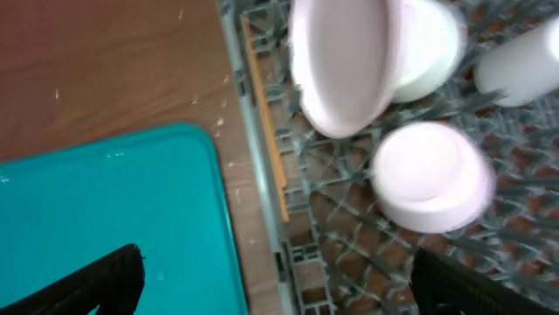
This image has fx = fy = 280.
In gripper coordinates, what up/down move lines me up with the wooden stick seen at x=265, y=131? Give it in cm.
5.1 centimeters down
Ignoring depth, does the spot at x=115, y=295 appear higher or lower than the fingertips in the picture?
lower
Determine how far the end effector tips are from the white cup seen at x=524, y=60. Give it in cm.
34.4 centimeters
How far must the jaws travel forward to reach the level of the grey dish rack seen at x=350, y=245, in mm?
207 millimeters
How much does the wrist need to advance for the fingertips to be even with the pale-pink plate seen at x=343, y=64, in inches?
9.0 inches
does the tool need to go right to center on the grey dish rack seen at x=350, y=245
yes
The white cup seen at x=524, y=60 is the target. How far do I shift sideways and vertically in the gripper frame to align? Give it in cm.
25.1 centimeters to the right, 4.1 centimeters up
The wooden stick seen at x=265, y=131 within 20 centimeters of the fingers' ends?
no
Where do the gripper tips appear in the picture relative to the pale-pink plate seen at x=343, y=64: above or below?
below
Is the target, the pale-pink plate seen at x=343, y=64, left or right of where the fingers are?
right
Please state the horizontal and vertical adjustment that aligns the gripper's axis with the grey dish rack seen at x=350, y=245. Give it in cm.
9.2 centimeters to the right, 17.9 centimeters down
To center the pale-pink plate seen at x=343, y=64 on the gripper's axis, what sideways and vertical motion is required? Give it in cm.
6.6 centimeters to the right, 3.7 centimeters up
